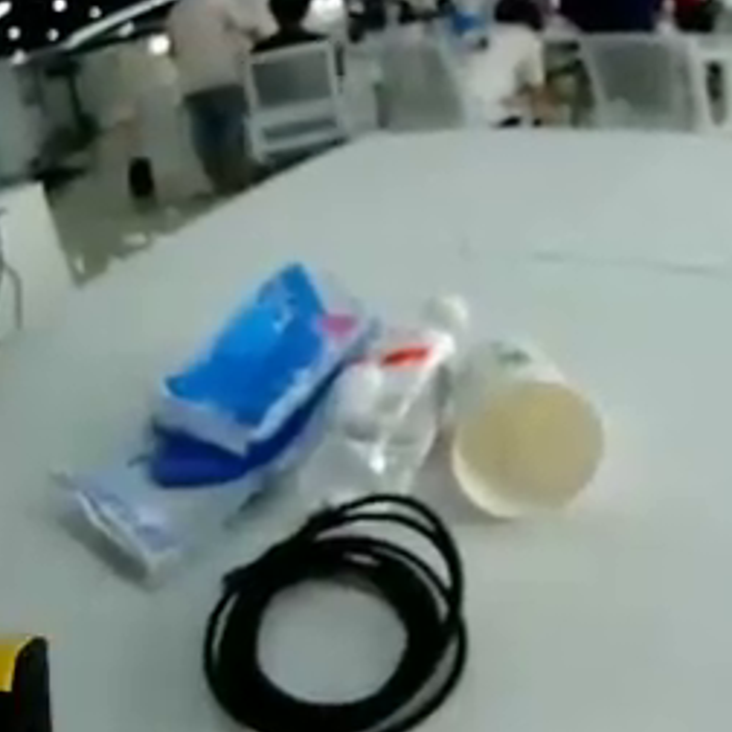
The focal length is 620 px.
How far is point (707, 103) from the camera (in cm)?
174.0
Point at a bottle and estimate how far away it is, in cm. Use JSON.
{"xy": [390, 396], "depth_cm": 30.4}
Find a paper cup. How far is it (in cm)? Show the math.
Pixel: (524, 431)
Edge pixels: (454, 429), (602, 429)
Size in the image = 602 - 454 = 148 px
Real size: about 6.7 cm
Depth = focal length * real size / size in the image = 620 * 6.7 / 148 = 28.1 cm
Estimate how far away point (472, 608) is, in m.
0.245
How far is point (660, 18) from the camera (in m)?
2.045
